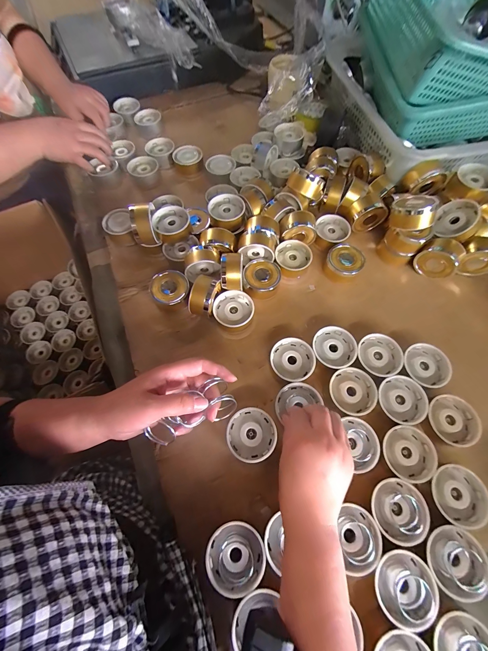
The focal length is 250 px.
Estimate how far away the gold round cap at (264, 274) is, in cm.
46.4
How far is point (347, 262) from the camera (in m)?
0.450
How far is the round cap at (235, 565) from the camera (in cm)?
30.8
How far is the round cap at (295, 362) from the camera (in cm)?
40.0
